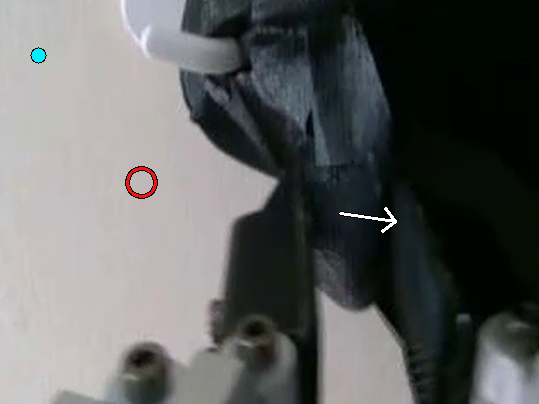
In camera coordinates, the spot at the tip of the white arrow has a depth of 0.118 meters.
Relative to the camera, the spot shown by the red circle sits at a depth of 0.209 meters.
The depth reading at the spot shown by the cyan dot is 0.201 meters.
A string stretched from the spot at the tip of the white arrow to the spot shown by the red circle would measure 0.117 meters.
